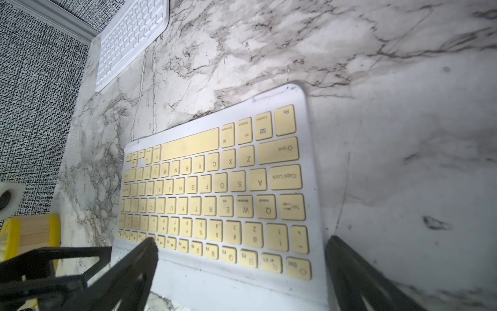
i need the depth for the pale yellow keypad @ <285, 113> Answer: Its depth is about 12.0 cm.
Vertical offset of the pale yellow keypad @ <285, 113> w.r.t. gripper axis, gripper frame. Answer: 5.6 cm up relative to the gripper axis.
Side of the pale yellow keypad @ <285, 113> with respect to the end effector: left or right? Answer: Right, as far as I can tell.
